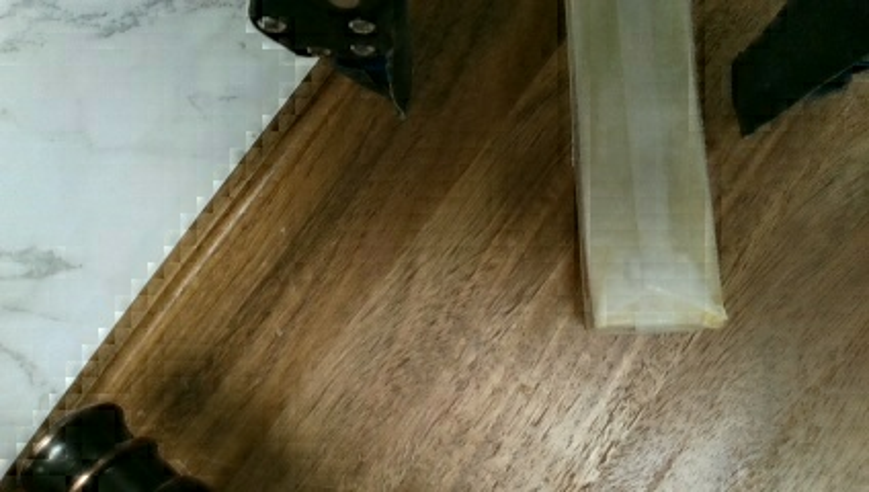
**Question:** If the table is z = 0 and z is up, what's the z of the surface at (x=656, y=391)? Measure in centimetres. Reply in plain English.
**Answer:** Measured up from the table, the surface at (x=656, y=391) is at 0.0 centimeters.

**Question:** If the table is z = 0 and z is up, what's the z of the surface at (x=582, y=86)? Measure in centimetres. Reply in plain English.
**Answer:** Measured up from the table, the surface at (x=582, y=86) is at 2.2 centimeters.

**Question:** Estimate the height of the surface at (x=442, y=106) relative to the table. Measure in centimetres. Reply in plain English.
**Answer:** Measured up from the table, the surface at (x=442, y=106) is at 0.0 centimeters.

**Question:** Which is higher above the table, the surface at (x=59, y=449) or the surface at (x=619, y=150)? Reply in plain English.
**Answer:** The one that's higher is the surface at (x=59, y=449).

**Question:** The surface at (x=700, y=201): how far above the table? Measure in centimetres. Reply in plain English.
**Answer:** The surface at (x=700, y=201) is 2.3 centimeters above the table.

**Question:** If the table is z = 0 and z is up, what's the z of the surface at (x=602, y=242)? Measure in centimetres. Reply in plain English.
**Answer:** Measured up from the table, the surface at (x=602, y=242) is at 2.4 centimeters.

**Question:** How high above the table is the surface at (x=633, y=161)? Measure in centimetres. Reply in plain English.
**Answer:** Measured up from the table, the surface at (x=633, y=161) is at 2.3 centimeters.

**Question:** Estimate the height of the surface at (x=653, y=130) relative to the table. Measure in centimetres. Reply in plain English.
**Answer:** Measured up from the table, the surface at (x=653, y=130) is at 2.2 centimeters.

